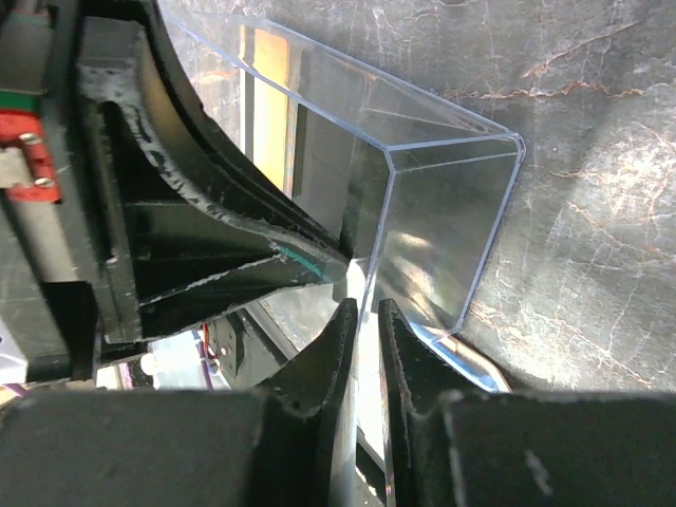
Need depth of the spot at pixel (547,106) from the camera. The depth is 14.2 centimeters.
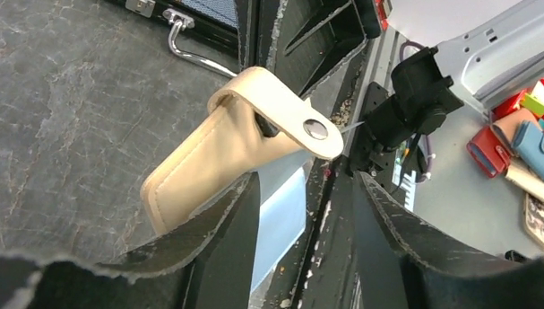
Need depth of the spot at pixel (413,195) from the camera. The depth is 54.5 centimeters.
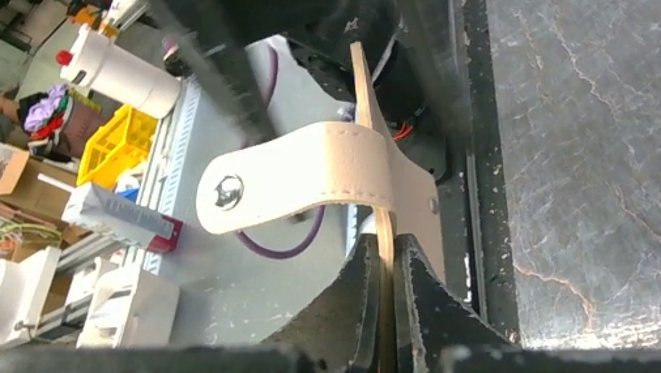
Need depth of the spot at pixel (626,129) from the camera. The depth is 36.5 centimeters.
